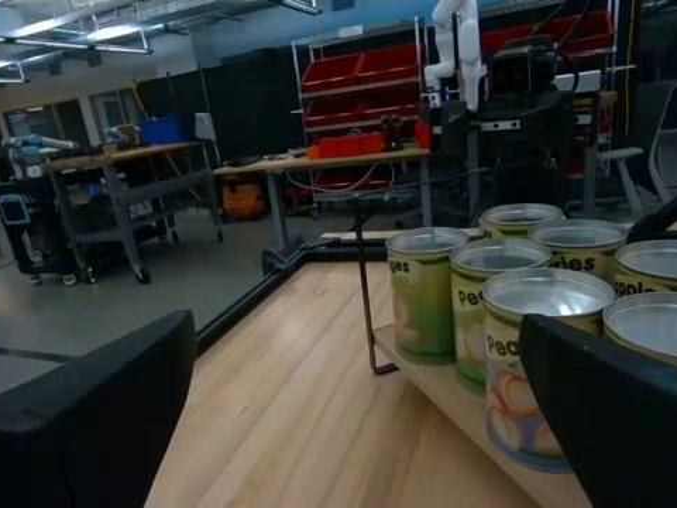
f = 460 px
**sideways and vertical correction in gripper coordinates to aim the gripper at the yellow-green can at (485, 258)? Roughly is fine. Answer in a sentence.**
To line the gripper up with the yellow-green can at (485, 258) in its own frame, it should move 10cm to the right and 6cm down.

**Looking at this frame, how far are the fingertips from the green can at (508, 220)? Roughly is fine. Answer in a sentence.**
The distance separating the green can at (508, 220) from the fingertips is 33cm.

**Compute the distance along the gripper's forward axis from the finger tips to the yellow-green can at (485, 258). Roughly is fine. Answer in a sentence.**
The axial distance from the jaws to the yellow-green can at (485, 258) is 21cm.

